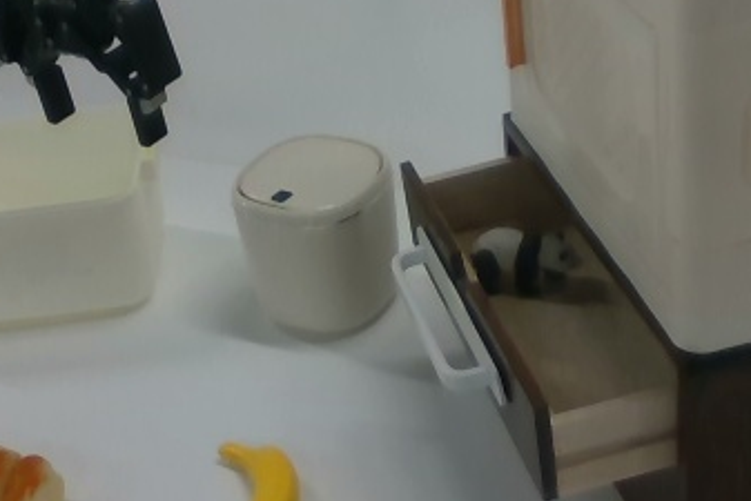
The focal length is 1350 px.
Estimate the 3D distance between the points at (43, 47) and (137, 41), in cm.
10.4
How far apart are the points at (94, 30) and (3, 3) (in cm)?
9.0
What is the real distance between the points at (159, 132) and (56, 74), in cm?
10.3
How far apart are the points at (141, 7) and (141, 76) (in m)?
0.04
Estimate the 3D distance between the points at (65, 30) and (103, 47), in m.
0.03
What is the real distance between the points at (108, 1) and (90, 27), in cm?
2.0
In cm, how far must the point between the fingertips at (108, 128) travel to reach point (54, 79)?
5.3
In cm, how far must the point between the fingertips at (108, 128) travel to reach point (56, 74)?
5.4
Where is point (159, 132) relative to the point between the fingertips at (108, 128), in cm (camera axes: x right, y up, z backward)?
4.0, -0.7, 3.9
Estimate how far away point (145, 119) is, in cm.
88.0
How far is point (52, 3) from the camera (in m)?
0.86
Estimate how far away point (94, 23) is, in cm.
85.0
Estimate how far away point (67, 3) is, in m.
0.85
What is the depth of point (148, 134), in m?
0.89
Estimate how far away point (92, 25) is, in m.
0.85
